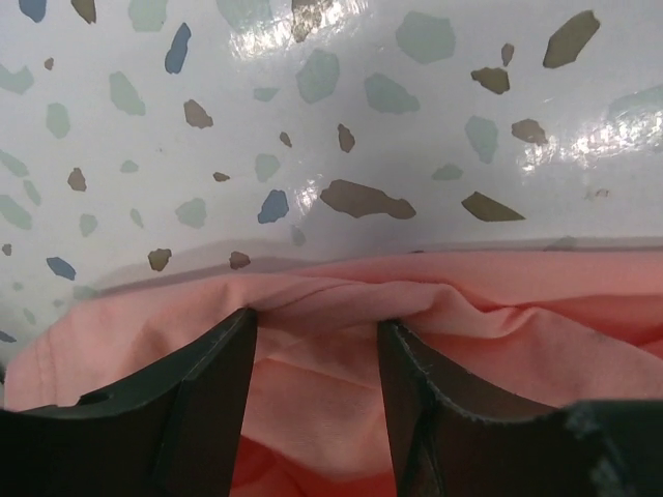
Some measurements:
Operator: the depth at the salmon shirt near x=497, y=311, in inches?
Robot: Close to 5.0 inches.
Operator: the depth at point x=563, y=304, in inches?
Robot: Close to 4.9 inches.
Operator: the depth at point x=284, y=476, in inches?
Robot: Close to 6.5 inches.
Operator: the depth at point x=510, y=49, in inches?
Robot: Close to 4.0 inches.
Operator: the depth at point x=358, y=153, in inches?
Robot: Close to 4.9 inches.
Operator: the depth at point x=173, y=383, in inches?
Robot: Close to 3.1 inches.
